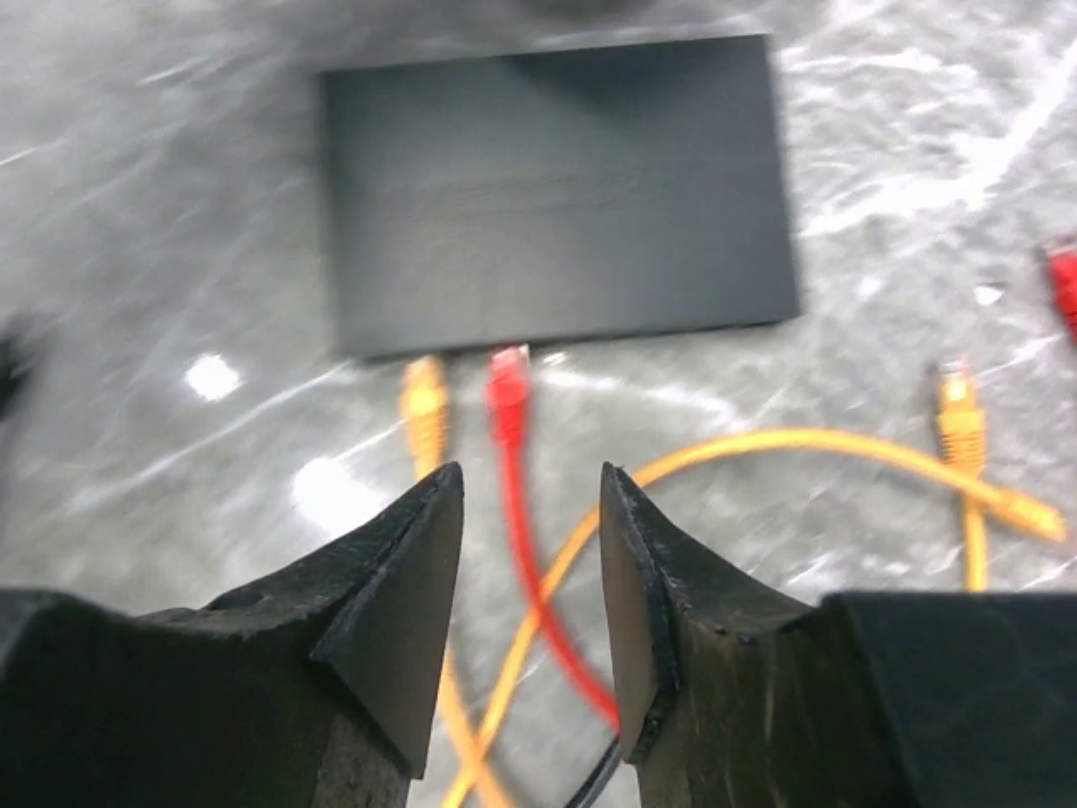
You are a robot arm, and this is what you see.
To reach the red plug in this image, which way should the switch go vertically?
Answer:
Down
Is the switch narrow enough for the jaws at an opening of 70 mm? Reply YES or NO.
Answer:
NO
